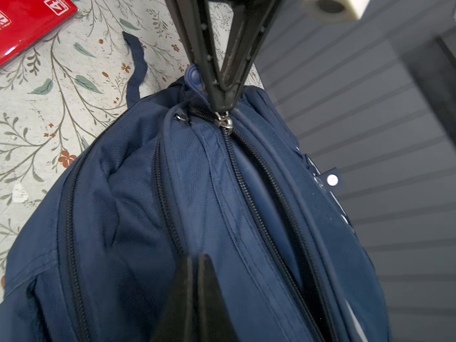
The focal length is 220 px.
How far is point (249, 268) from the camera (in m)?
0.106
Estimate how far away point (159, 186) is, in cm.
12.0
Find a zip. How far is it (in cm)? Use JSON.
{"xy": [230, 132], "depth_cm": 13.9}
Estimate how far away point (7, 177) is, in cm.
16.7
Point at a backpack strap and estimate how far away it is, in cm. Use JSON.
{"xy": [133, 42], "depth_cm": 31.9}
